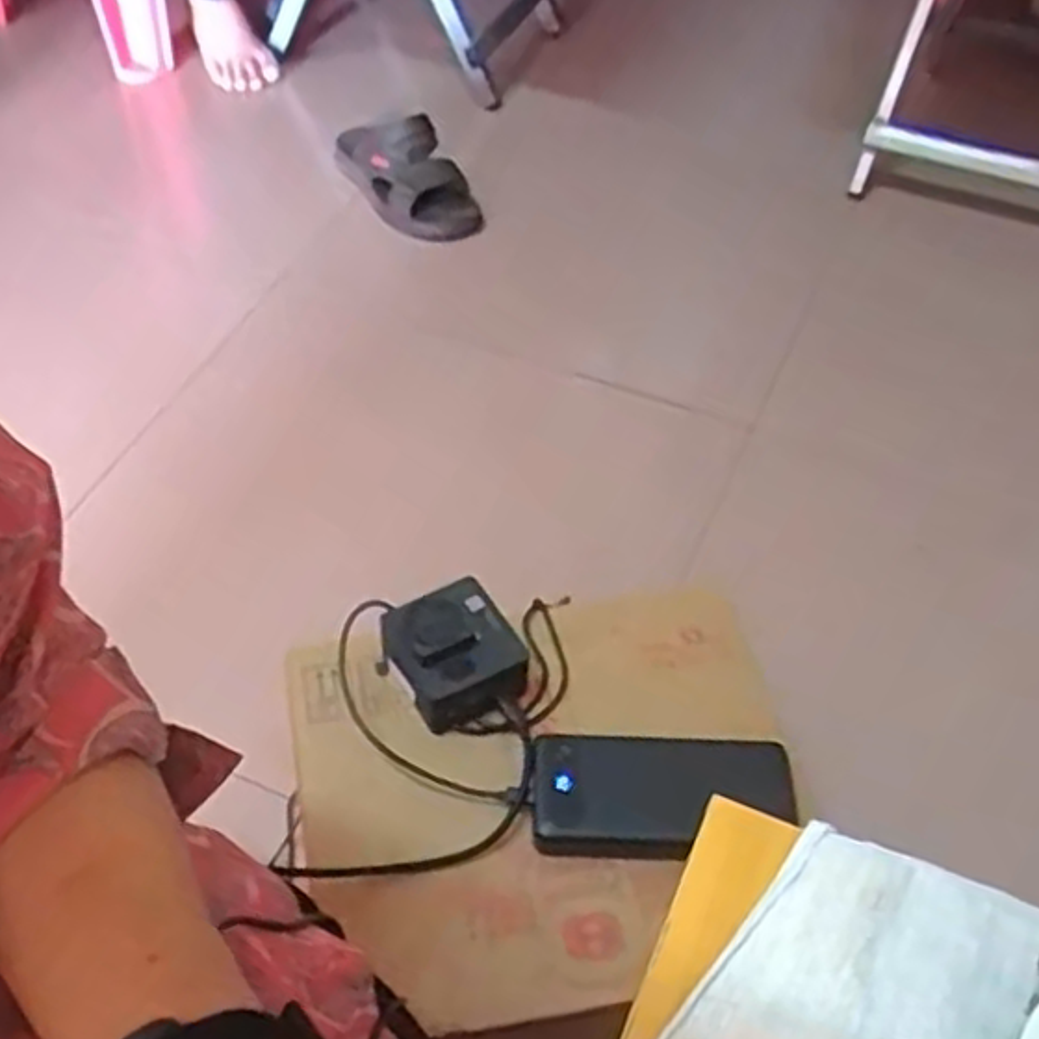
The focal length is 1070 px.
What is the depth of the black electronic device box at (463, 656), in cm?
69.9
